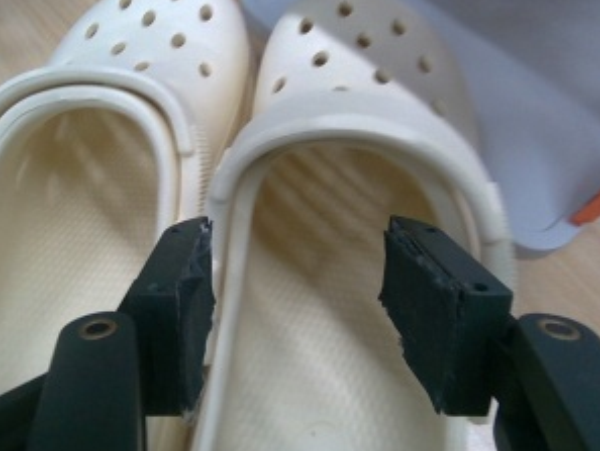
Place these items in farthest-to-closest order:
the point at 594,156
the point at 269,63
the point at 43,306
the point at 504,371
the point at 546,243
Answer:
1. the point at 594,156
2. the point at 546,243
3. the point at 269,63
4. the point at 43,306
5. the point at 504,371

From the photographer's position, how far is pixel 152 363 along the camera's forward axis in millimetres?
72

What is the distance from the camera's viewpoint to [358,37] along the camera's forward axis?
190 mm

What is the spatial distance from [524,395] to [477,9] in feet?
0.948

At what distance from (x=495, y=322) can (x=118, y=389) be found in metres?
0.058

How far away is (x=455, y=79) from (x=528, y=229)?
0.281ft

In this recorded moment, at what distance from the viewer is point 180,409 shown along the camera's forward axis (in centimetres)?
7.4

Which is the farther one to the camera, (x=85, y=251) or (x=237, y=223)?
(x=85, y=251)

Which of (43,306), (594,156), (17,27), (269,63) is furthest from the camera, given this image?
(17,27)

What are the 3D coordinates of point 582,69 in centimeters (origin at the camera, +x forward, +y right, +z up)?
(27.3, 16.6, 9.2)

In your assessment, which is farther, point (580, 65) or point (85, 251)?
point (580, 65)

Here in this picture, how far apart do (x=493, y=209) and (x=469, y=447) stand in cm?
11.9

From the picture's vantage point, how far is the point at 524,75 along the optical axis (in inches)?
10.56

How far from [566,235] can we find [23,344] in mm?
246

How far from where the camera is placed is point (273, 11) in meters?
0.279

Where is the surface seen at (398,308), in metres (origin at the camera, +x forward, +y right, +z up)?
(0.095, 0.021, -0.018)

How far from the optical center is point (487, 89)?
261 mm

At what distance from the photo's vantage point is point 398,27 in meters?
0.197

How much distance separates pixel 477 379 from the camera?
7.7 centimetres

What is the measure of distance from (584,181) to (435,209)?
181 millimetres

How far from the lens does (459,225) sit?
0.328ft

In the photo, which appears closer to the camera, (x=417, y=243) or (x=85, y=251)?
(x=417, y=243)

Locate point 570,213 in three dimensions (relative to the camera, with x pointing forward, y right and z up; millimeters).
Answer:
(228, 133, 6)
